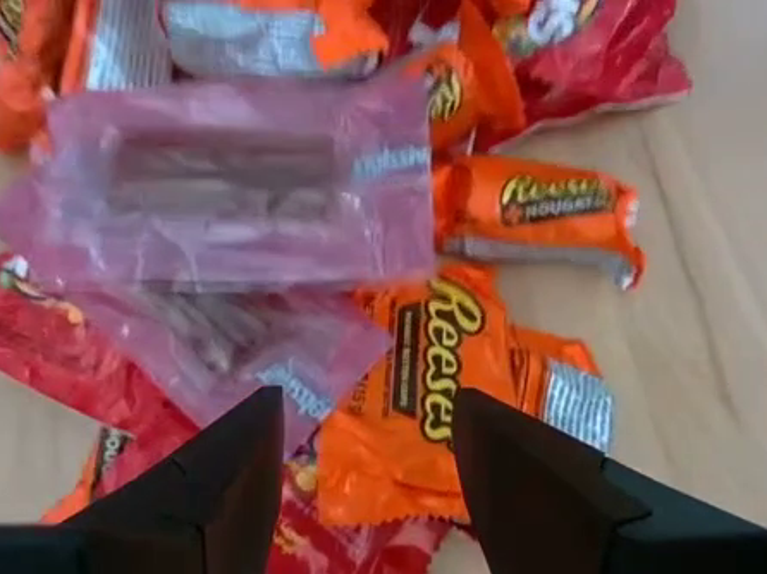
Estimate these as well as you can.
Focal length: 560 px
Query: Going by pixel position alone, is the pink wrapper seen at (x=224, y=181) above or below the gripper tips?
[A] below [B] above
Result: B
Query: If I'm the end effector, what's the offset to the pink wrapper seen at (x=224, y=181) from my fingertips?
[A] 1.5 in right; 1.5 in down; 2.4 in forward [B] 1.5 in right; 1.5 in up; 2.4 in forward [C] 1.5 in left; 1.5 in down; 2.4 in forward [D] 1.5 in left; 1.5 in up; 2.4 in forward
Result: D
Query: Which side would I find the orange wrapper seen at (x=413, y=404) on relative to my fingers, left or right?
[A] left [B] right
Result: B
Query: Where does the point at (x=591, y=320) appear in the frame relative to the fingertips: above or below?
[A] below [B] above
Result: B
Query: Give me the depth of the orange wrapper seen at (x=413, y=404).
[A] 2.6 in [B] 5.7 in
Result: B
